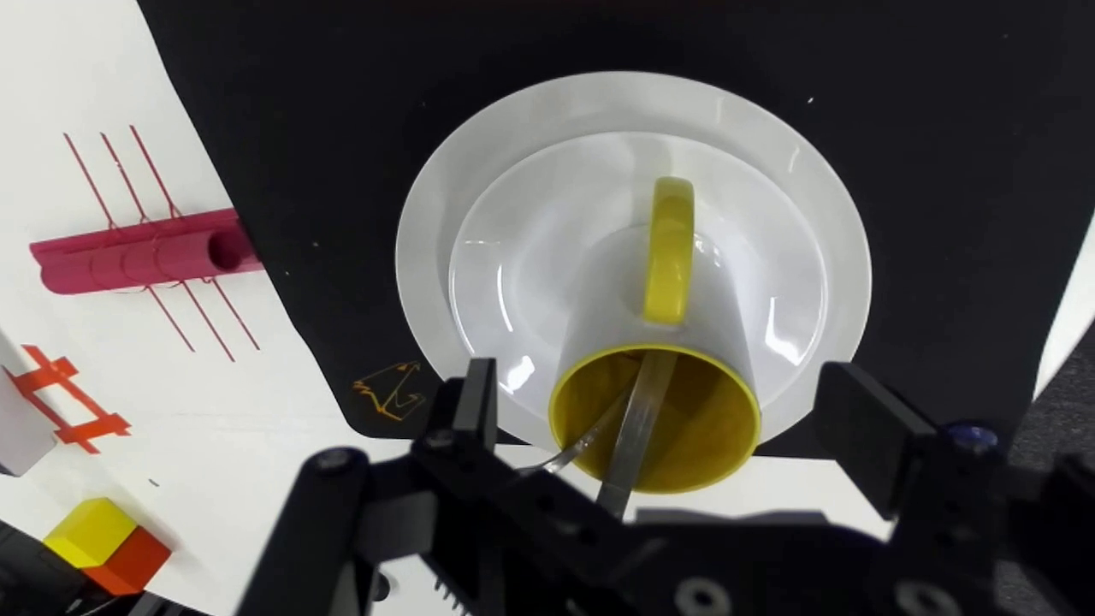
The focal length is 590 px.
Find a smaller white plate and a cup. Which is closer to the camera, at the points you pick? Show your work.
Smaller white plate: at (568, 195), depth ≈ 28.1 cm
Cup: at (652, 300), depth ≈ 20.9 cm
Comparison: 20.9 < 28.1
Closer to the camera: cup
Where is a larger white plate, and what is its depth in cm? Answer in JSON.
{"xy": [591, 103], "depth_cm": 24.9}
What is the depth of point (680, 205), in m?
0.216
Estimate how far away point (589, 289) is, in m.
0.271
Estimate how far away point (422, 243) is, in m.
0.308
